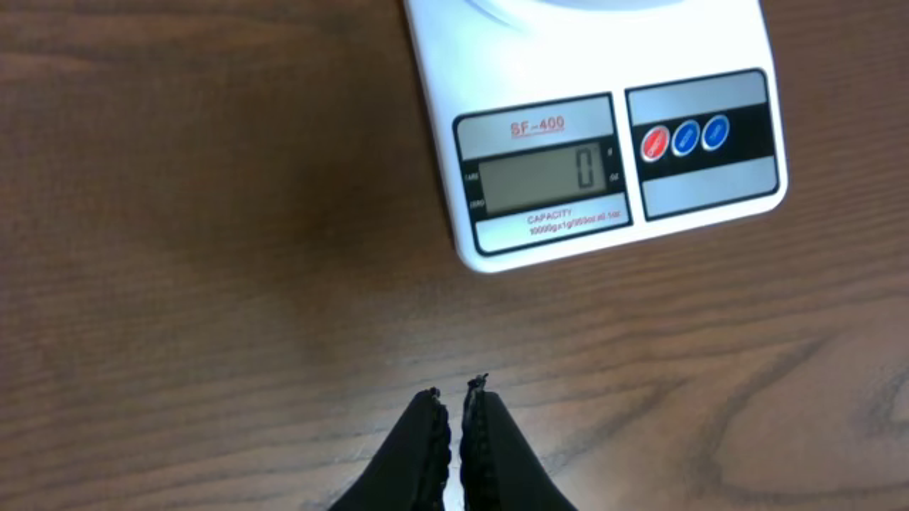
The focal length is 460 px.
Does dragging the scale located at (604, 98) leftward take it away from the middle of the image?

No

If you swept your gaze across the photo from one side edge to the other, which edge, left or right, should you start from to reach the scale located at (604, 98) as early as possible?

Right

